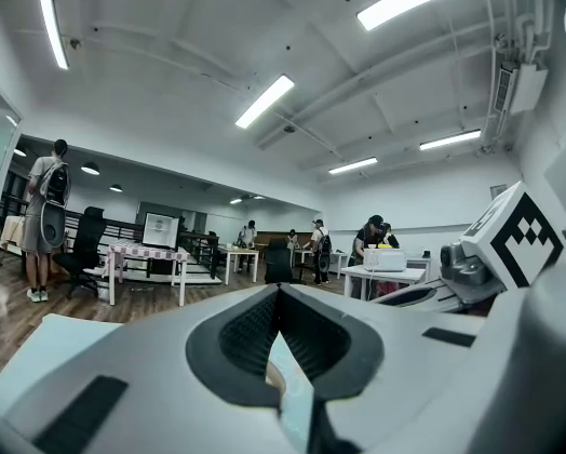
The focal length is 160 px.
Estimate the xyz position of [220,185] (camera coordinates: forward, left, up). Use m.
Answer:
(3.272, 1.336, 0.880)

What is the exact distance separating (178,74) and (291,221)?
4.97 meters

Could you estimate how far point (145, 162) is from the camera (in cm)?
220.5

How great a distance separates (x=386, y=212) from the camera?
13.356ft

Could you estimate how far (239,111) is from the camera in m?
2.77

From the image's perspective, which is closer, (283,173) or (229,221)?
(283,173)

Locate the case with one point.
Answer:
(275, 373)

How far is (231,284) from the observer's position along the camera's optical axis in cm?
317.0

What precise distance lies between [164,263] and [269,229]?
3.76 metres

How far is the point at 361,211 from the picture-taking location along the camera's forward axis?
4.57 meters

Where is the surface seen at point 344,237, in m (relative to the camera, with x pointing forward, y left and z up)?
(4.922, -1.878, -0.338)

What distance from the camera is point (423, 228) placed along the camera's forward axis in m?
3.42

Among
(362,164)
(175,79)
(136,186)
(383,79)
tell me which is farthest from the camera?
(136,186)

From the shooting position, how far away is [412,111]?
213.3 centimetres

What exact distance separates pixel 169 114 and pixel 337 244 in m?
5.55

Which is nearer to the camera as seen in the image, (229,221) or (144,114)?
(144,114)

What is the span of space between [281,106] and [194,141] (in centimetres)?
188.5

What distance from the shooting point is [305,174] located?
4.97m
